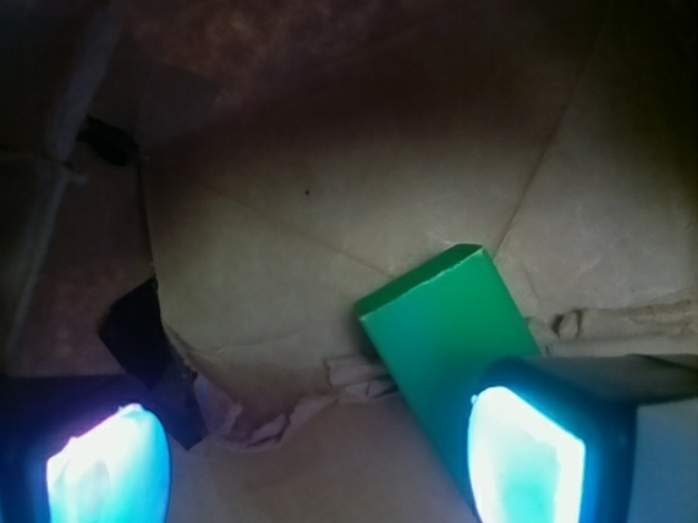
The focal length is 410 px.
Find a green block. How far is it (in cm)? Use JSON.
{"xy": [445, 326], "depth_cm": 8.3}
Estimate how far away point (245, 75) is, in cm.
11.3
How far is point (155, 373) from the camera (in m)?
0.111
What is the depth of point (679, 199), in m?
0.089
